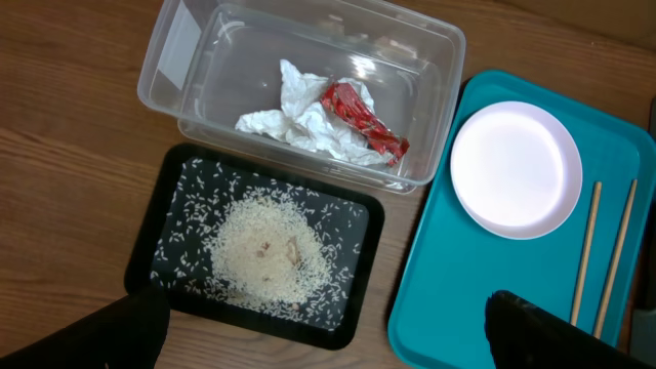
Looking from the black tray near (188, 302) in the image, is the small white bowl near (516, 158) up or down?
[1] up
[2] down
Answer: [1]
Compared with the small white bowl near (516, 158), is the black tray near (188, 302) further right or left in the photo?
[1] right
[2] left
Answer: [2]
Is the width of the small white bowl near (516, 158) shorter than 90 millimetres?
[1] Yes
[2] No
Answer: [2]
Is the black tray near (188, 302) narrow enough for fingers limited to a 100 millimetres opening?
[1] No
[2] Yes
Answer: [1]
